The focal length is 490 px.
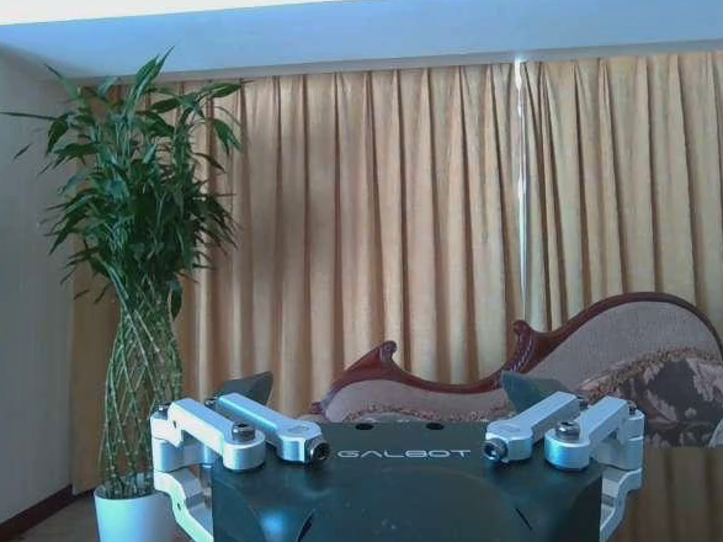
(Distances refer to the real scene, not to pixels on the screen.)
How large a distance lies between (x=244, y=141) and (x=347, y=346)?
128.1cm

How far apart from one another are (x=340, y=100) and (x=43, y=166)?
5.293 ft

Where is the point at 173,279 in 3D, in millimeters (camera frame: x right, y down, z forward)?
(-792, 34, 2038)

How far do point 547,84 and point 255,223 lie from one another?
1.782m

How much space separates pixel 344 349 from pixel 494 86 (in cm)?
164.9

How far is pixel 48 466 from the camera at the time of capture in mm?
2539

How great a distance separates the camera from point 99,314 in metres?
2.708

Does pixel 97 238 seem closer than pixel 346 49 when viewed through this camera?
Yes

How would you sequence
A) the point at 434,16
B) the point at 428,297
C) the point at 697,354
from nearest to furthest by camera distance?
the point at 697,354
the point at 434,16
the point at 428,297

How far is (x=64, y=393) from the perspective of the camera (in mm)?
2657

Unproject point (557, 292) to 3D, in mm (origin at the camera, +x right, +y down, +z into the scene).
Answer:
(1038, 115, 2558)

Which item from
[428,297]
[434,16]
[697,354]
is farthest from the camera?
[428,297]

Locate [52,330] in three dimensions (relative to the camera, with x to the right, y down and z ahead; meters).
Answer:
(-1.653, 0.320, 2.581)

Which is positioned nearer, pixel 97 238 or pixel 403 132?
pixel 97 238

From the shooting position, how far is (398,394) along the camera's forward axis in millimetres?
1986

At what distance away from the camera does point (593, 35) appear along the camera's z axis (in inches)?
88.82

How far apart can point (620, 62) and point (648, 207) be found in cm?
81.5

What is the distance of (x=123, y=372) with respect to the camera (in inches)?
76.38

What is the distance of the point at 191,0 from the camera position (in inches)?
76.73

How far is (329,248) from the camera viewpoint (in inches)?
105.26

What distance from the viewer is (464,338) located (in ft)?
8.435

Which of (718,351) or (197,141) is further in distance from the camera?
(197,141)

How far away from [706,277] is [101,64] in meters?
3.280
